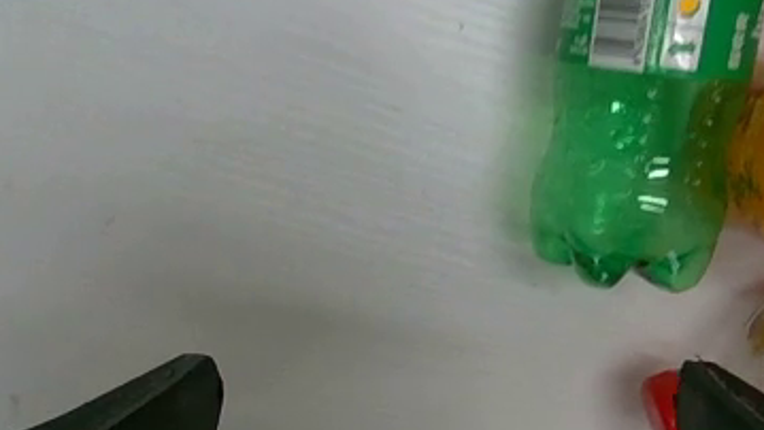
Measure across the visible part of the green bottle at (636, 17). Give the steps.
Physical span: about 5.5 cm
Opposite edges: (566, 3), (756, 41)
Apparent span = sqrt((756 - 566)^2 + (41 - 3)^2) = 194 px
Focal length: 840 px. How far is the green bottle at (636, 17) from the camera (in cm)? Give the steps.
Distance from the camera = focal length * physical span / apparent span = 840 * 5.5 / 194 = 23.8 cm
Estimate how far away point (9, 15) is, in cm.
25.3
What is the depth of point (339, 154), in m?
0.282
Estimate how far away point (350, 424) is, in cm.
31.3
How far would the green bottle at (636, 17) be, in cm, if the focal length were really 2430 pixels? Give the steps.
Distance from the camera = focal length * physical span / apparent span = 2430 * 5.5 / 194 = 68.9 cm
